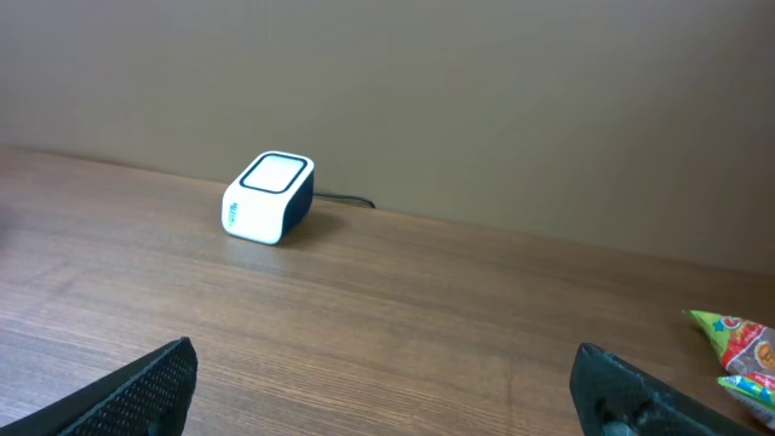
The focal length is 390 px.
From the end effector fingertips to the small crinkly packet near (741, 338) it is 44.0 cm.
The lateral move that lines the hand up with the glossy white rounded barcode scanner near (268, 198) is 14.9 cm left.
To be level with the glossy white rounded barcode scanner near (268, 198), the gripper must still advance 38.9 cm.
